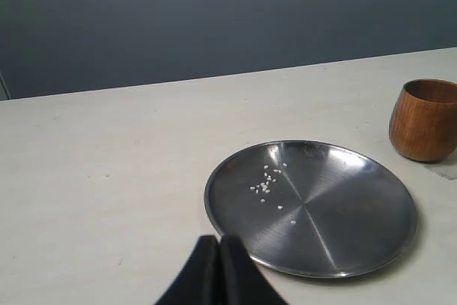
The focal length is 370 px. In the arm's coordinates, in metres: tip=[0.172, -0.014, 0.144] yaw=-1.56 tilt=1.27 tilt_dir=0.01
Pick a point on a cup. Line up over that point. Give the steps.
Cup: at (422, 134)
Going straight down, the gripper lands: below the picture
Gap right in the picture ≈ 0.219 m
Gap up in the picture ≈ 0.262 m
Picture right, in the arm's axes = (cos(yaw), sin(yaw)) = (cos(-1.56), sin(-1.56)) = (0.011, -1.000)
Picture up, in the arm's axes = (-sin(yaw), cos(yaw)) = (1.000, 0.011)
Move = gap right × picture right + gap up × picture up = 0.219 × (0.011, -1.000) + 0.262 × (1.000, 0.011) = (0.264, -0.216) m
New position = tip + move = (0.172, -0.014) + (0.264, -0.216) = (0.436, -0.230) m
Length of the move = √(0.264² + (-0.216)²) = 0.341 m
Already lined up (within 0.02 m)? 0.341 ≥ 0.02, so no
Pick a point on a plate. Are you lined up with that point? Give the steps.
Plate: at (315, 209)
Going straight down, the gripper lands: below the picture
Gap right in the picture ≈ 0.097 m
Gap up in the picture ≈ 0.191 m
Picture right, in the arm's axes = (cos(yaw), sin(yaw)) = (cos(-1.56), sin(-1.56)) = (0.011, -1.000)
Picture up, in the arm's axes = (-sin(yaw), cos(yaw)) = (1.000, 0.011)
Move = gap right × picture right + gap up × picture up = 0.097 × (0.011, -1.000) + 0.191 × (1.000, 0.011) = (0.192, -0.095) m
New position = tip + move = (0.172, -0.014) + (0.192, -0.095) = (0.364, -0.109) m
Length of the move = √(0.192² + (-0.095)²) = 0.214 m
Lined up (within 0.02 m)? 0.214 ≥ 0.02, so no
